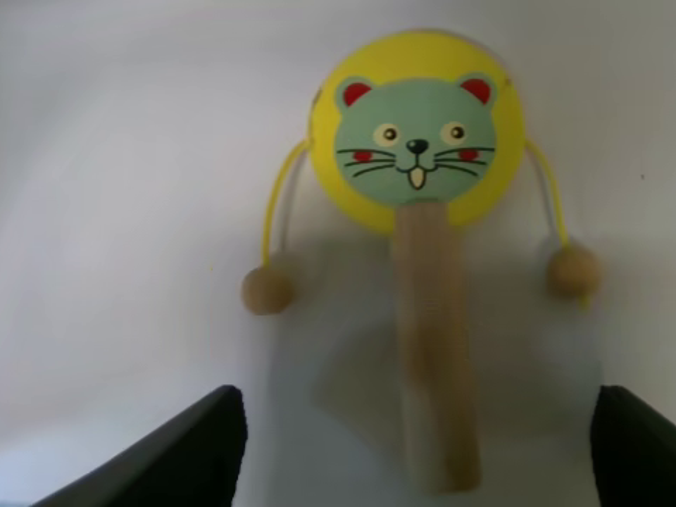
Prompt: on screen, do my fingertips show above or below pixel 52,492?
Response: above

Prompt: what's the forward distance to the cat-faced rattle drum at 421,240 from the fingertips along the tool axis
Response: 24 millimeters

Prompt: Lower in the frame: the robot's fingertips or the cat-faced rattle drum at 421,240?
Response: the robot's fingertips

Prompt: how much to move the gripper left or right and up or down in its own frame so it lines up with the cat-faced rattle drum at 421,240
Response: 7 millimeters right / 26 millimeters up

